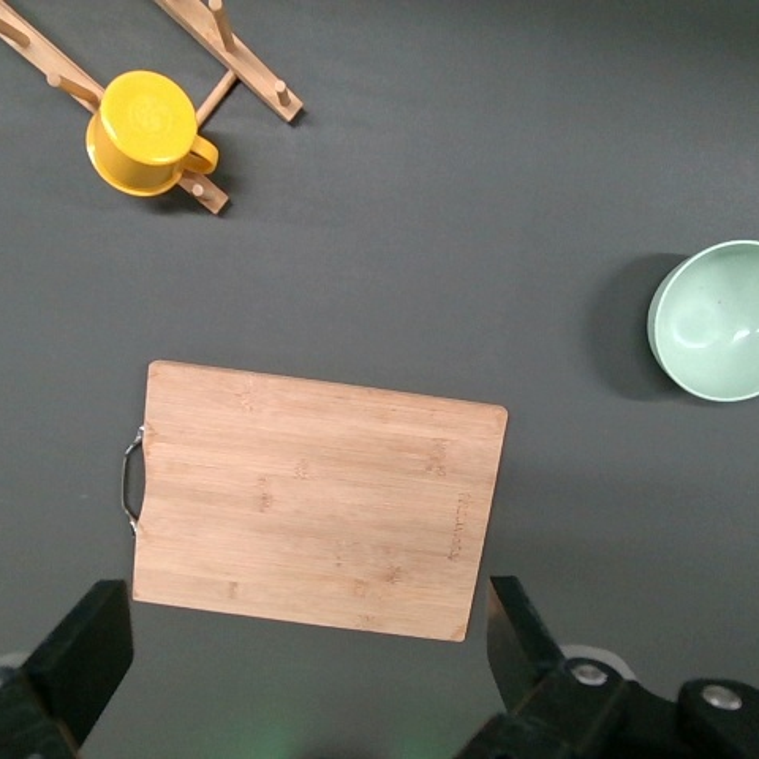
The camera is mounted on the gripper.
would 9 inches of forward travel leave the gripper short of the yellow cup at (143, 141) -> yes
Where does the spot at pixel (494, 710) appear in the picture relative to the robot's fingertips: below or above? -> below
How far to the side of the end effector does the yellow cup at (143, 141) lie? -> 5.4 inches to the left
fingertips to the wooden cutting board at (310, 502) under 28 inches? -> yes
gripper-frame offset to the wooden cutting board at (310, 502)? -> 1.1 inches to the left, 3.2 inches down, 16.0 inches forward
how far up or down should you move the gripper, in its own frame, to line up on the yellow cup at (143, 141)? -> 8.3 inches up
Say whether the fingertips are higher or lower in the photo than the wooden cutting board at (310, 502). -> lower
